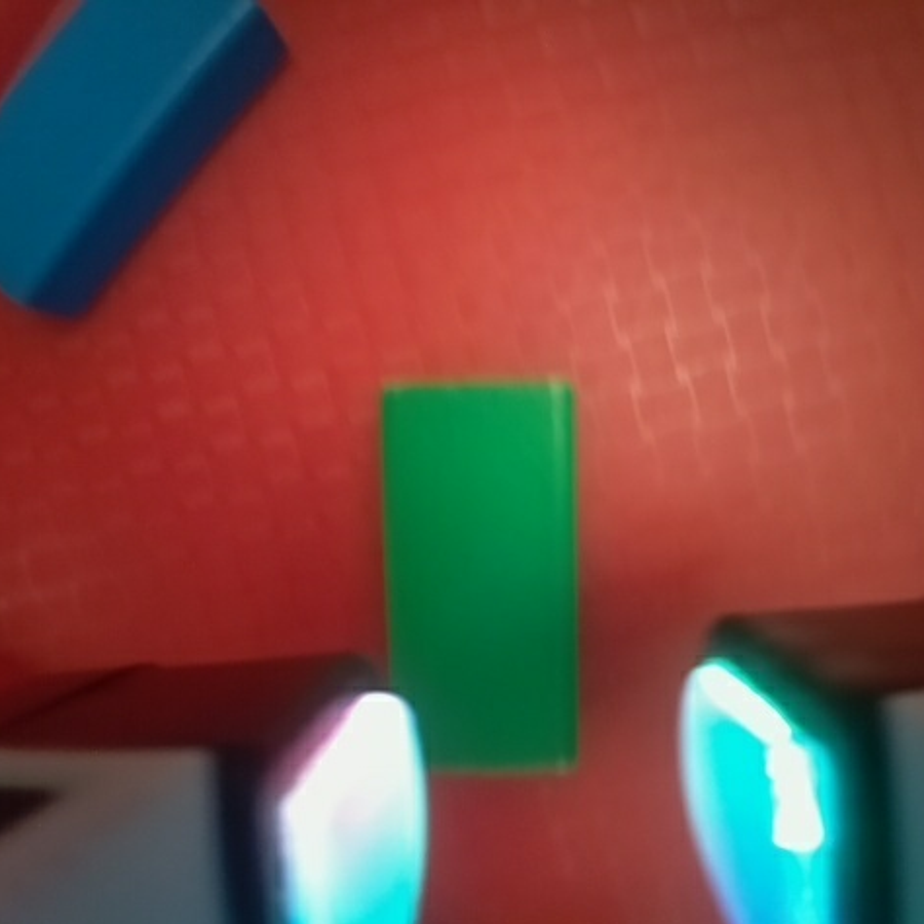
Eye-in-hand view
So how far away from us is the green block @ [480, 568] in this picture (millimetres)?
105 millimetres

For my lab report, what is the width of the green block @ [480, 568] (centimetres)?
3.1 centimetres

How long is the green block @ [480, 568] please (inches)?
2.5 inches

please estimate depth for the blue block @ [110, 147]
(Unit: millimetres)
98 millimetres

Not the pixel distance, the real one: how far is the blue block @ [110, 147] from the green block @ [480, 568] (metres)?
0.092 metres

